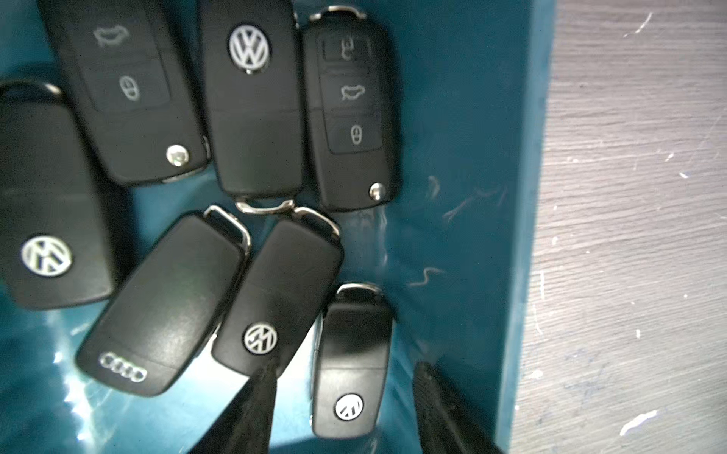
Input: If a caption for this image read 'the VW key at <347, 48> is on the right, the black car key at <119, 55> is on the left', would the caption contain an error?
Output: no
Input: Nudge the VW key at <347, 48> a little rightward in the picture: are the black car key at <119, 55> and the VW key at <347, 48> then further apart or closer together?
Output: further apart
